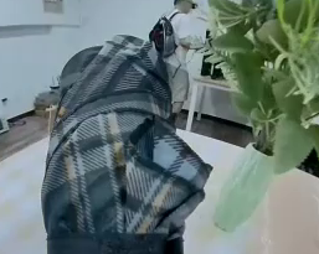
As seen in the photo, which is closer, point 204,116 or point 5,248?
point 5,248

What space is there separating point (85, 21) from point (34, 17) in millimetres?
953

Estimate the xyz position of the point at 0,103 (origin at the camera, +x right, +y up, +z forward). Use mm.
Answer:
(-2116, 470, 2074)

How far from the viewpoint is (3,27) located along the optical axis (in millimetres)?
1889

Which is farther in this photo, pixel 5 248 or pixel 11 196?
pixel 11 196

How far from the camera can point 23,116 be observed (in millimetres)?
2436

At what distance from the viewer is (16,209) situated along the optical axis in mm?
190

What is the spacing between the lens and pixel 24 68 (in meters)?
2.32

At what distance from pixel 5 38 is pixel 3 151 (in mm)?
1540

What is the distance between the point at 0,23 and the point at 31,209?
280.3 cm

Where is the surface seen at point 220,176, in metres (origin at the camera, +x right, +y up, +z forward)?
(0.111, -0.084, 0.338)

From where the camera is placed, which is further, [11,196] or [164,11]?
[164,11]

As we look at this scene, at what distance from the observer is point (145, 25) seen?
277.7 centimetres

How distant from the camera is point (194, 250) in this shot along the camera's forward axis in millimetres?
187

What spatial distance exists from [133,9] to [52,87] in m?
1.74

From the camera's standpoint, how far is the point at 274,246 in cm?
21.1

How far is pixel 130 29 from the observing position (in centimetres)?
286.7
